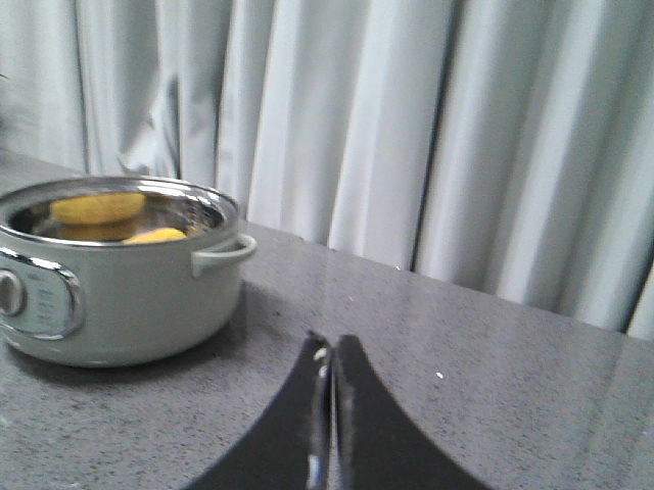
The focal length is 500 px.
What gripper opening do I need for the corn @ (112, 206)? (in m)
approximately 0.034 m
